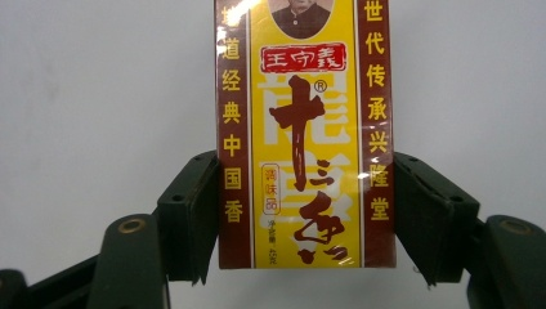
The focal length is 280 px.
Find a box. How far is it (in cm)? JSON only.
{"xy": [304, 103], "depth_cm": 8.2}
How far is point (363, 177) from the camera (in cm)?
8.1
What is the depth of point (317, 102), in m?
0.082
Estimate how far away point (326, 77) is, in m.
0.082
